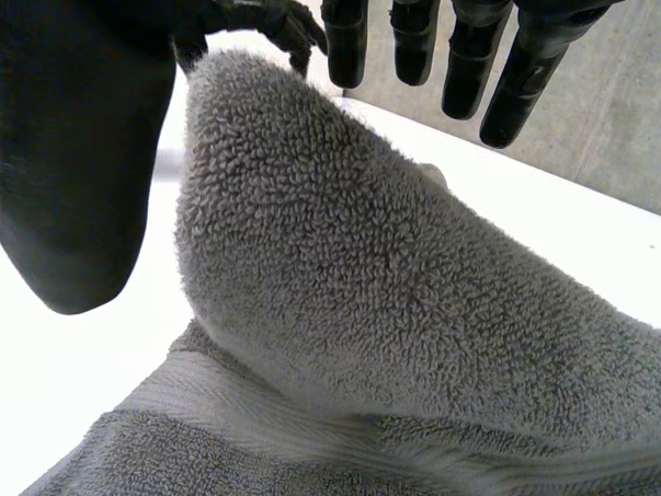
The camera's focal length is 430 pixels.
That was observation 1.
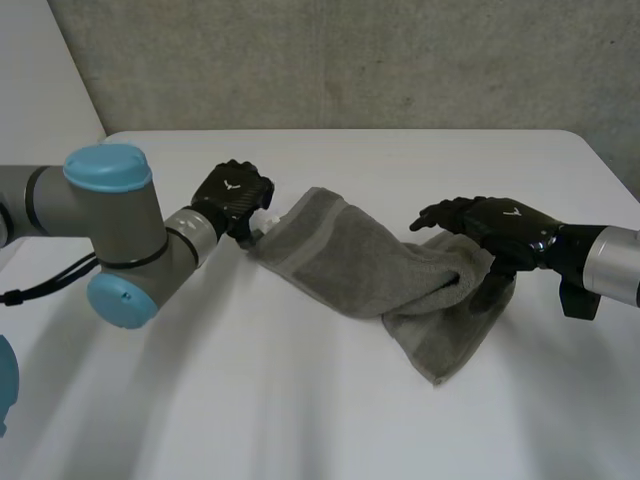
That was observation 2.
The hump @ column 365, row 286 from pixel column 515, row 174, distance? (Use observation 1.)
approximately 0.615 m

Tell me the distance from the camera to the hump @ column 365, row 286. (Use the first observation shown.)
approximately 0.099 m

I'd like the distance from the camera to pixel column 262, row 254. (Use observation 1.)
approximately 0.096 m

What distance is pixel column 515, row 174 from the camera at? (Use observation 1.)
approximately 0.639 m

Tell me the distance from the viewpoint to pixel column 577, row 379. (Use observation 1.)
approximately 0.110 m

